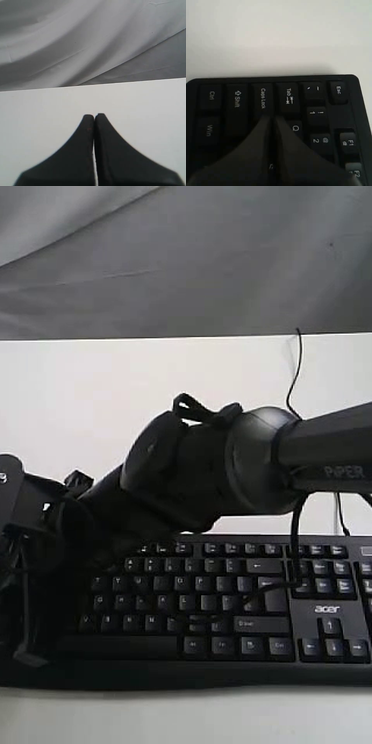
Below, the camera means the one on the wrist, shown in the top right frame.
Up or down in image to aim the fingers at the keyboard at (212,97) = Up.
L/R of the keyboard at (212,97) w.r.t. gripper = Left.
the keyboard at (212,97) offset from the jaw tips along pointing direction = 1 inch.
